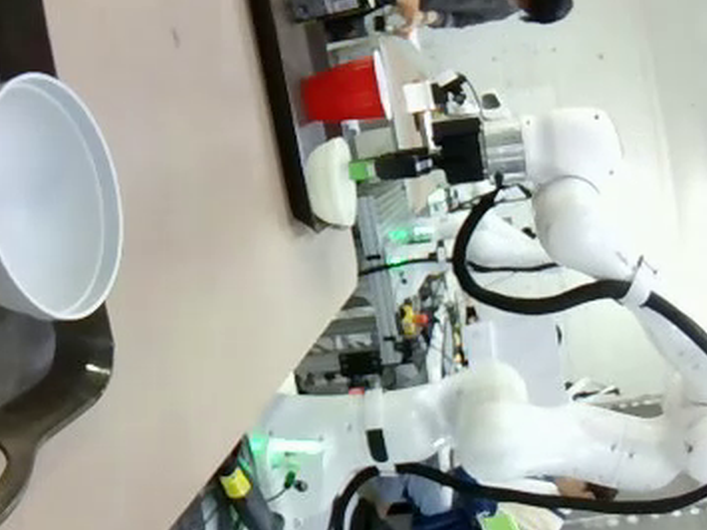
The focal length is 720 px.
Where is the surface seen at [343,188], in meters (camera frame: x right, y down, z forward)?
(-0.013, -0.114, 1.074)

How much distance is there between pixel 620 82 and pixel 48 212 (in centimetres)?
495.4

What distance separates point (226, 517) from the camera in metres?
0.936

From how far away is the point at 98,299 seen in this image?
341 mm

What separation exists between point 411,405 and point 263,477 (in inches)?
9.63

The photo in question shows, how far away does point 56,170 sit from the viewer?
0.350 metres

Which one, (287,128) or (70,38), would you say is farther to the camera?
(287,128)

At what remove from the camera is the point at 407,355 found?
2.836m

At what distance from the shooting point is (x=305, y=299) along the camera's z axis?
0.898m

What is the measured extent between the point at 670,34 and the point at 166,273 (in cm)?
479.2

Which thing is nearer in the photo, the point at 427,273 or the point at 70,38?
the point at 70,38

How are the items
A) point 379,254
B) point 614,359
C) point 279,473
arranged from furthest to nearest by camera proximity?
point 614,359, point 379,254, point 279,473

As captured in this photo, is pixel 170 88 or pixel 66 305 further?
pixel 170 88

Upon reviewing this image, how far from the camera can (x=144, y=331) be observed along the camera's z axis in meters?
0.489

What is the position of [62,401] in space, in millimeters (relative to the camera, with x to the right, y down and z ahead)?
(-150, 72, 351)

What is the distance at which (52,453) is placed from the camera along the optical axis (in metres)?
0.367

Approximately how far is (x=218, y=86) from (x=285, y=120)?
192mm

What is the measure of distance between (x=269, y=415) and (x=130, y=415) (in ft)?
2.212

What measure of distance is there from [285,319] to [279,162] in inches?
8.16

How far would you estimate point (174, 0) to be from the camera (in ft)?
2.030

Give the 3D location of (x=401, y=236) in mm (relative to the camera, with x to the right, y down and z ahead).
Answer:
(204, -121, 3048)

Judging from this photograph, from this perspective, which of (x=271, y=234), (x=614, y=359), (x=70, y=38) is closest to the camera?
(x=70, y=38)

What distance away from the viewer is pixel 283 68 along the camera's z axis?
2.866 ft
